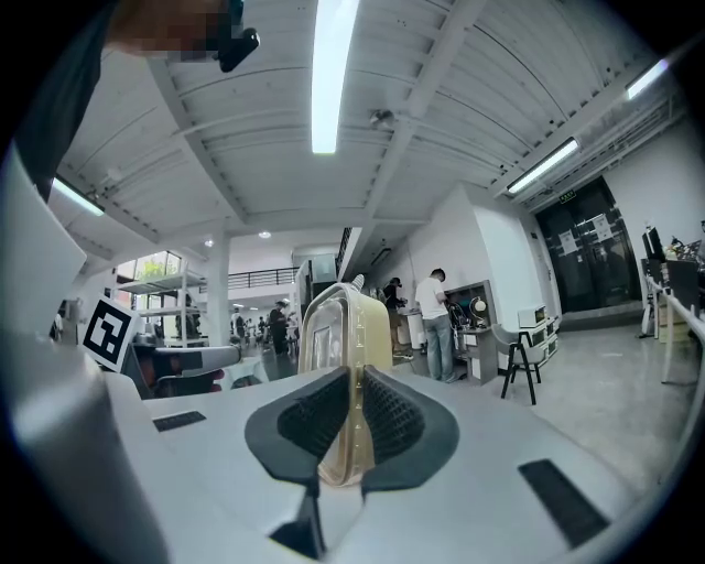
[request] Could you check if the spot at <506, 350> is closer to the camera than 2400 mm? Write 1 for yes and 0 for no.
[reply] 1
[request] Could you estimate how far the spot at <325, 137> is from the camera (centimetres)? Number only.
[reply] 104.2
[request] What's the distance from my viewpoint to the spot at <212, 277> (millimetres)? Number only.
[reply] 2055
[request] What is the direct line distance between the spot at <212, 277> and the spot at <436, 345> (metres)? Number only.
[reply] 3.472
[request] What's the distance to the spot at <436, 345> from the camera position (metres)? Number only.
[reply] 2.188
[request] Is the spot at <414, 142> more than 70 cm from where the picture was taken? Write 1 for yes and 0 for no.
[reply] 1
